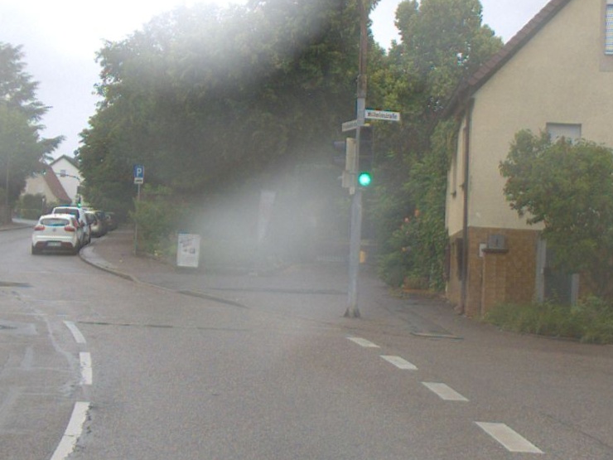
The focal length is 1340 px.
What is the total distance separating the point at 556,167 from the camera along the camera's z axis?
23.7 m

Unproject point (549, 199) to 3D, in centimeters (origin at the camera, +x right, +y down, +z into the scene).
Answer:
(420, -50, 2338)

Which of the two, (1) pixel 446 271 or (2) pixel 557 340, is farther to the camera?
(1) pixel 446 271

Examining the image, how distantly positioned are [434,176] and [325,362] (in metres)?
18.1

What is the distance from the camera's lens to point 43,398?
11643 millimetres

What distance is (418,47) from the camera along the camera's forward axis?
60.8m

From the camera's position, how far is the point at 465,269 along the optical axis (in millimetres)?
27359

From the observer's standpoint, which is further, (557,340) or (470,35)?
(470,35)

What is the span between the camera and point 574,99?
27.1 meters

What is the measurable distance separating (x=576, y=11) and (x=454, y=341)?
9.10 m

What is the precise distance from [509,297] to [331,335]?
7618 mm

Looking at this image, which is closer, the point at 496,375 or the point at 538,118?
the point at 496,375

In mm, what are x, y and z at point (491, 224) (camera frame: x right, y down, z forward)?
(3696, -112, 26982)

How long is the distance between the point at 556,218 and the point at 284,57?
67.7 feet

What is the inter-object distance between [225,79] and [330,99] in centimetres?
372

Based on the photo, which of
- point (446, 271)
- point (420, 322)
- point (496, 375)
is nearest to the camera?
point (496, 375)

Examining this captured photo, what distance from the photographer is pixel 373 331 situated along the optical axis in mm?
21655

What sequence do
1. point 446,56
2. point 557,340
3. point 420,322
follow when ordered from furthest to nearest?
point 446,56 > point 420,322 > point 557,340

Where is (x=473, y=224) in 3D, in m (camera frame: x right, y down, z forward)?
(3.34, -0.11, 27.00)

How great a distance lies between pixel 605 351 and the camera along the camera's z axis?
2103 centimetres

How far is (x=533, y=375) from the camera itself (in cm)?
1599

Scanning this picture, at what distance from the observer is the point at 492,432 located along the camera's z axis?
10831 mm

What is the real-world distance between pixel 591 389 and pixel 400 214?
2947 cm
